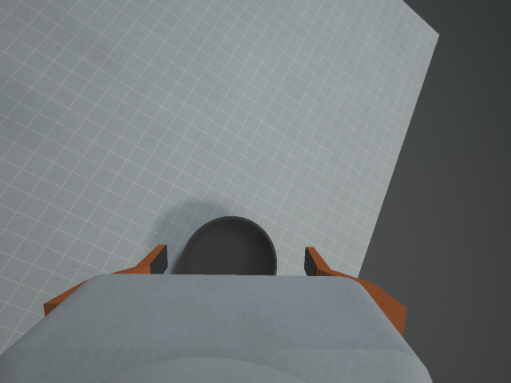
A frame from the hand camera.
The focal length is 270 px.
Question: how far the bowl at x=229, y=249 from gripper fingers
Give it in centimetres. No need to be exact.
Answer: 14

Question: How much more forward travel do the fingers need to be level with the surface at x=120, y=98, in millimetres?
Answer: 142

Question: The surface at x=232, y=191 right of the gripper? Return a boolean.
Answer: false

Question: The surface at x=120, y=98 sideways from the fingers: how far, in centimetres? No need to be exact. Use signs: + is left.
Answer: 12

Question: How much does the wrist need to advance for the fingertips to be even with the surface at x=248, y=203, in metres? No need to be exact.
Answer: 0.15

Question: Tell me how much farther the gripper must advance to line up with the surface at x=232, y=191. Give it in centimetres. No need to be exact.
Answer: 15

